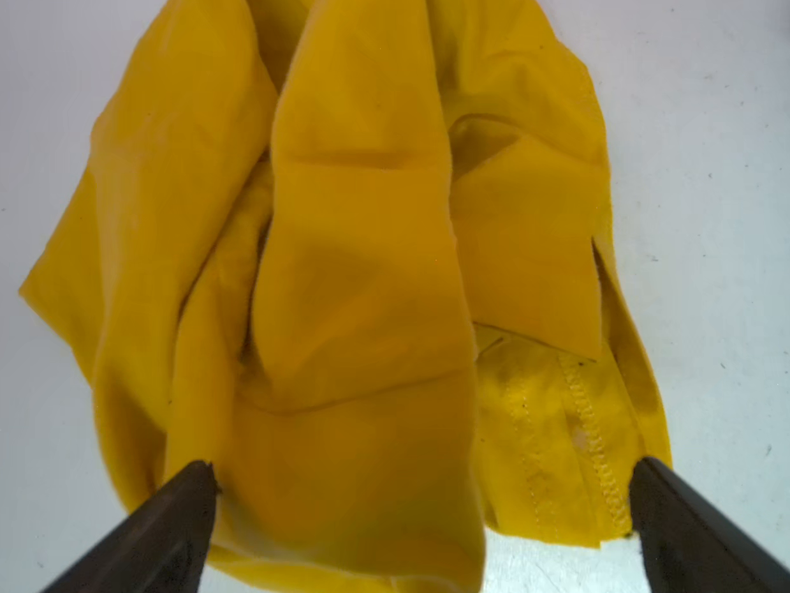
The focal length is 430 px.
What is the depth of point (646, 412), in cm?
16.1
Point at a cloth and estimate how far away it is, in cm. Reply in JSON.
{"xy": [232, 295], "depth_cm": 13.3}
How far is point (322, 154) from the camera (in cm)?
12.1
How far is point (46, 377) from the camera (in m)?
0.217
